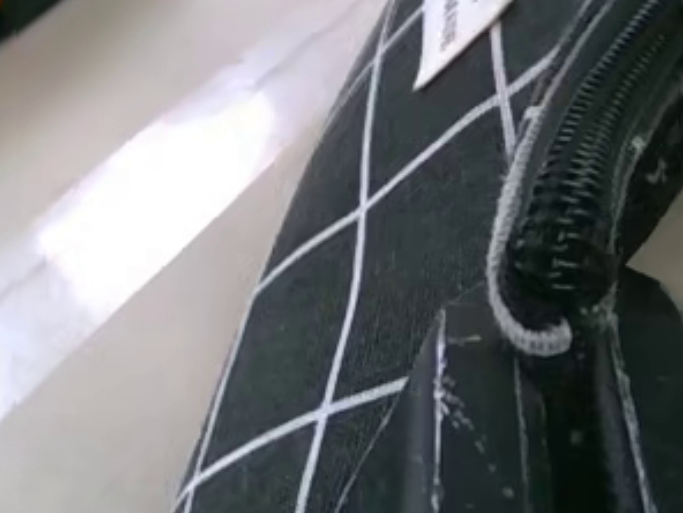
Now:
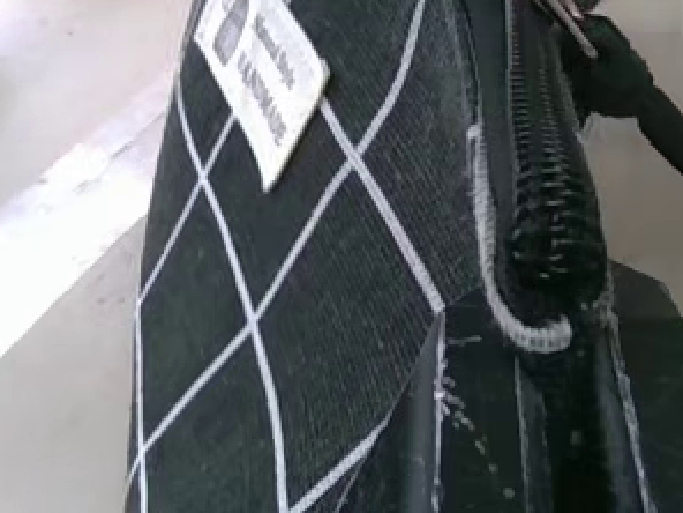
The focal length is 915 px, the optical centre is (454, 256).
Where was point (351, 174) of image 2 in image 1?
moved
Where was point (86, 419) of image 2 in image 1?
hidden
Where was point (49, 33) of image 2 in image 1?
out of view
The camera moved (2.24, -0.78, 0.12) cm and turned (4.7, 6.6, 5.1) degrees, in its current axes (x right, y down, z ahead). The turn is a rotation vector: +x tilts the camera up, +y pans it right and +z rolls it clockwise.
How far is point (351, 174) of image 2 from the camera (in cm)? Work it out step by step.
In image 1: it moved, so can't triangulate
Estimated depth ≈ 13.1 cm
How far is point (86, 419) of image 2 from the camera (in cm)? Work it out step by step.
In image 1: hidden, so can't triangulate
Estimated depth ≈ 18.7 cm
